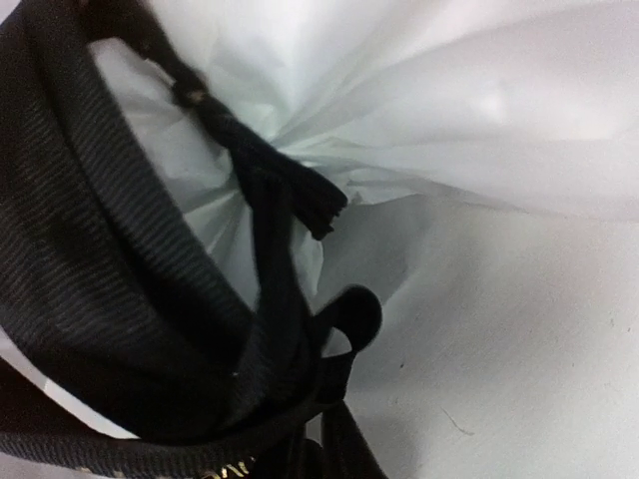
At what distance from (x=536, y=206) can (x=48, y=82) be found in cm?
13.5

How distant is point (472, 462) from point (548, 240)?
85 millimetres

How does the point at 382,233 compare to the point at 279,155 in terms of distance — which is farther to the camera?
the point at 382,233

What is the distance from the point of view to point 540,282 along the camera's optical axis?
10.3 cm

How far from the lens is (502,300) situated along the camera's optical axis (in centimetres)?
10.3

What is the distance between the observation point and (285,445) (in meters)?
0.067

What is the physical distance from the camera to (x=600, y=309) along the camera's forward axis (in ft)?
0.324

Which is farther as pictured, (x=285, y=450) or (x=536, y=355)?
(x=536, y=355)

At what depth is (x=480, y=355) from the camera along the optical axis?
102 millimetres

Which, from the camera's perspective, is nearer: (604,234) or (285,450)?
(285,450)

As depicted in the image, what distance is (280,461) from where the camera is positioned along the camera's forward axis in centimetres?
6.3

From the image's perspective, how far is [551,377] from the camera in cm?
9.8

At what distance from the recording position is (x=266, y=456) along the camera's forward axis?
0.063 meters

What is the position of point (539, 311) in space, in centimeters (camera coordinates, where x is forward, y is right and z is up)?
(10.1, 8.0, -2.5)

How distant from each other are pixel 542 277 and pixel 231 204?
10.7 centimetres

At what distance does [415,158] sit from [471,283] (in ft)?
0.217

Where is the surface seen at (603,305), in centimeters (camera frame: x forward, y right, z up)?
(9.9, 11.3, -2.6)

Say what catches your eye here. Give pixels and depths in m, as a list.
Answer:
- ribbon [91, 259]: 0.041 m
